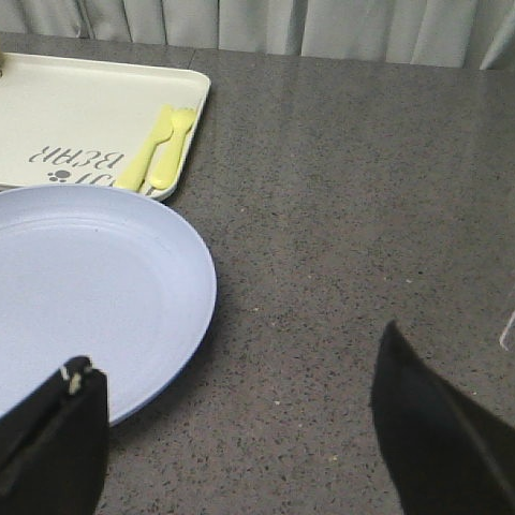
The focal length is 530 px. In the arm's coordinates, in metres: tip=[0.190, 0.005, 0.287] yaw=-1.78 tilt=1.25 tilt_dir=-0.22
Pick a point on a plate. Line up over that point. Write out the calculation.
Plate: at (23, 279)
Where the gripper would land: below the image
Gap right in the image ≈ -0.148 m
Gap up in the image ≈ 0.213 m
Image right, in the arm's axes = (cos(yaw), sin(yaw)) = (cos(-1.78), sin(-1.78)) = (-0.208, -0.978)
Image up, in the arm's axes = (-sin(yaw), cos(yaw)) = (0.978, -0.208)
Move = gap right × image right + gap up × image up = -0.148 × (-0.208, -0.978) + 0.213 × (0.978, -0.208) = (0.239, 0.100) m
Target = tip + move = (0.190, 0.005) + (0.239, 0.100) = (0.429, 0.105) m
Length of the move = √(0.239² + 0.100²) = 0.259 m
Lined up to begin with (within 0.02 m)? 0.259 ≥ 0.02, so no
